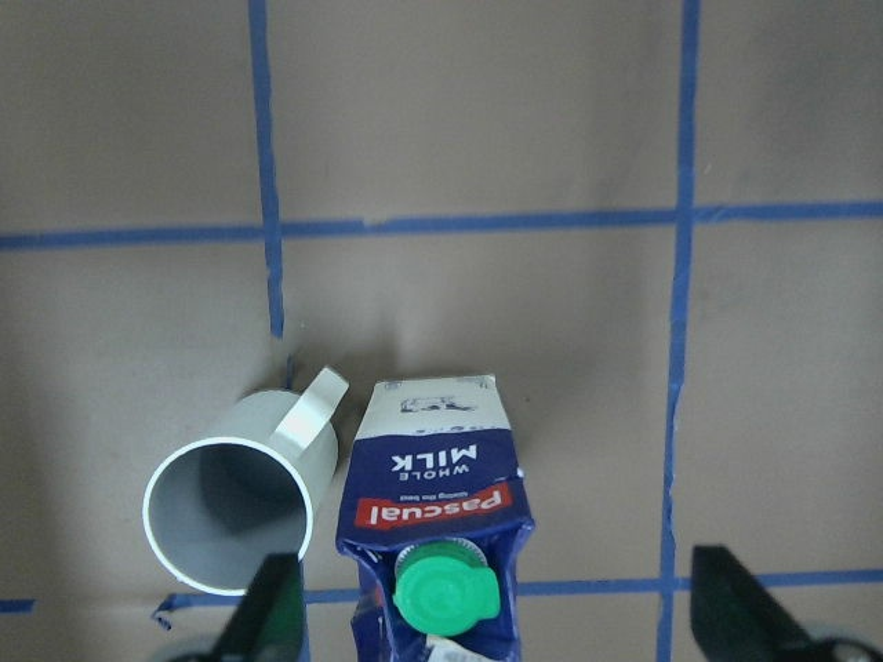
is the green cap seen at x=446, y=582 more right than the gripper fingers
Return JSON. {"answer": false}
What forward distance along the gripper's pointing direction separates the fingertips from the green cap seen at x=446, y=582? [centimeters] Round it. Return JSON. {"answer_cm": 5}
